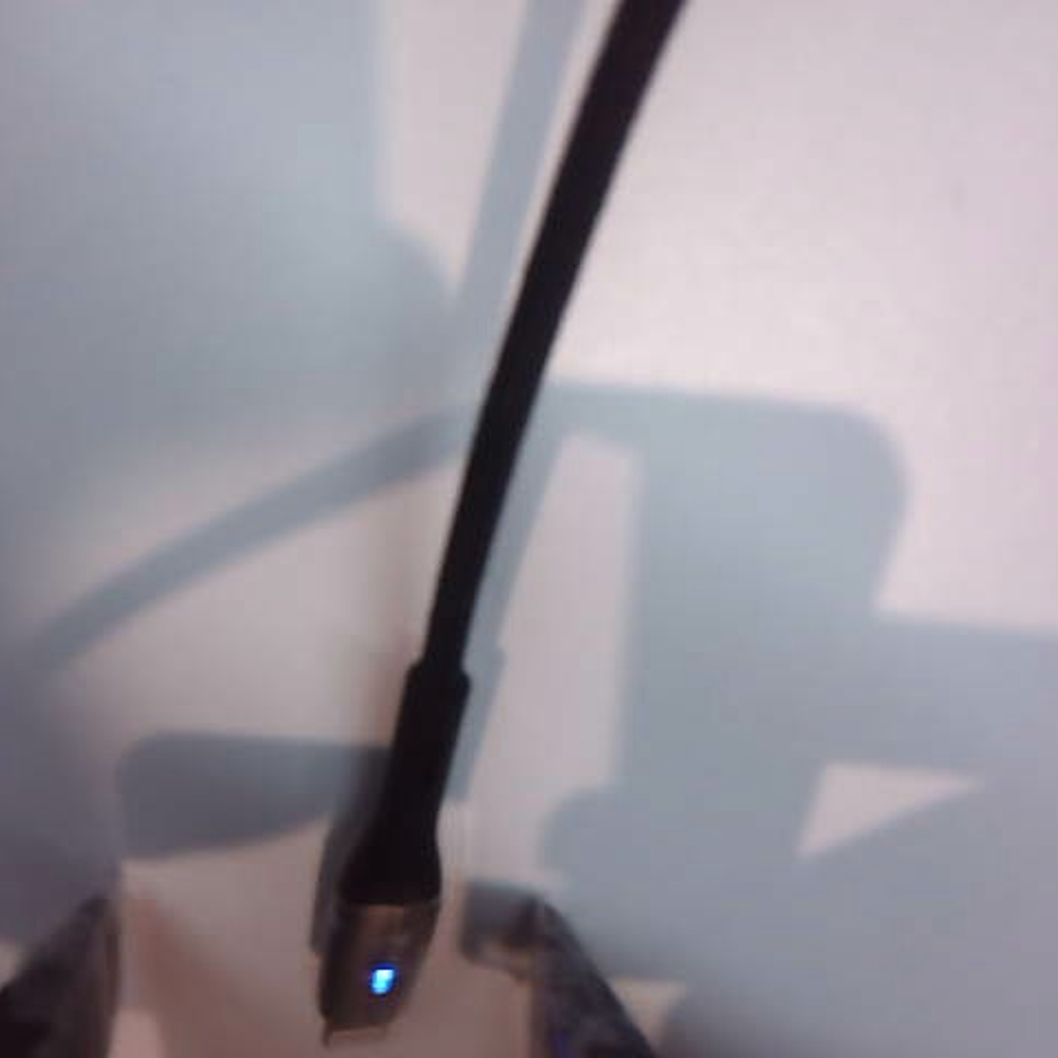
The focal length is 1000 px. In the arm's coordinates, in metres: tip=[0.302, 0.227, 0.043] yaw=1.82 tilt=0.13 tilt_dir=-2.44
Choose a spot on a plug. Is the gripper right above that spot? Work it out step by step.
Plug: at (386, 929)
Going straight down, the gripper lands at: (326, 895)
Offset right in the image ~ 0.006 m
Offset up in the image ~ -0.001 m
Image right, in the arm's axes = (cos(yaw), sin(yaw)) = (cos(1.82), sin(1.82)) = (-0.247, 0.969)
Image up, in the arm's axes = (-sin(yaw), cos(yaw)) = (-0.969, -0.247)
Move = offset right * image right + offset up * image up = 0.006 * (-0.247, 0.969) + (-0.001) * (-0.969, -0.247) = (-0.001, 0.006) m
New position = tip + move = (0.302, 0.227) + (-0.001, 0.006) = (0.301, 0.233) m
Length of the move = sqrt((-0.001)**2 + 0.006**2) = 0.006 m
Lined up (within 0.02 m)? 0.006 < 0.02, so yes
